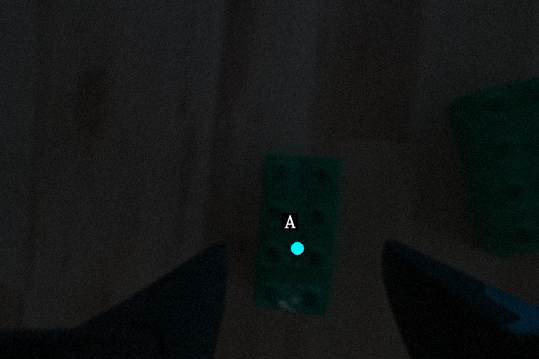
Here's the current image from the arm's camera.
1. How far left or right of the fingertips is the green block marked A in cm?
Left 0.2 centimetres
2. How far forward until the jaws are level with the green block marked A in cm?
2.8 centimetres
